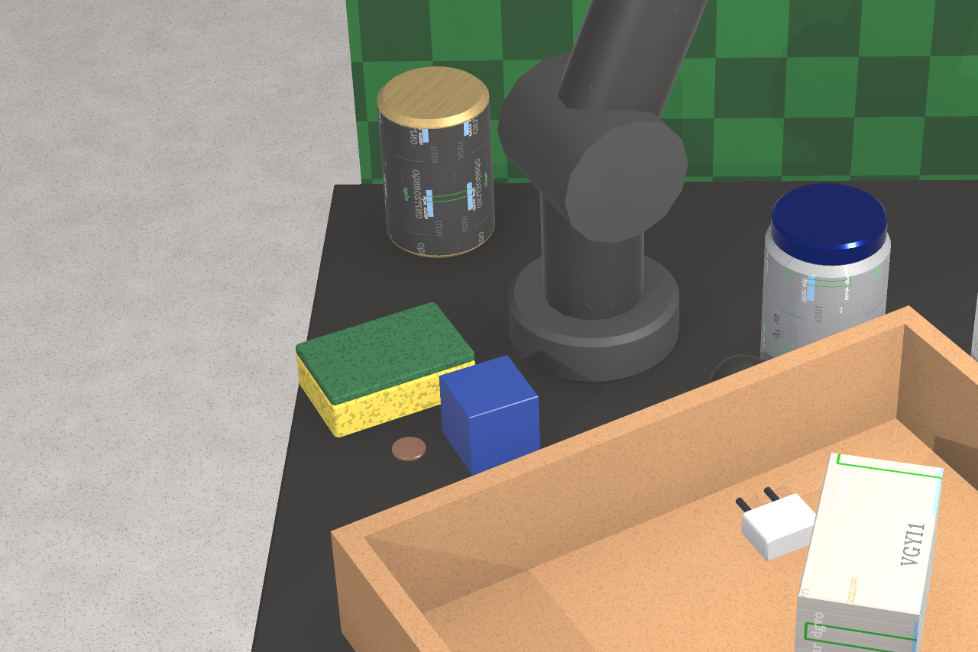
> Can you measure the jar at <822, 266> to the spot at <66, 546>?
Just about 4.9 ft.
> Between the box at <869, 557> and the can at <436, 161>, how far is it?
Close to 1.5 ft.
> Who's farther from the camera here, the box at <869, 557> or the can at <436, 161>?
The can is the more distant one.
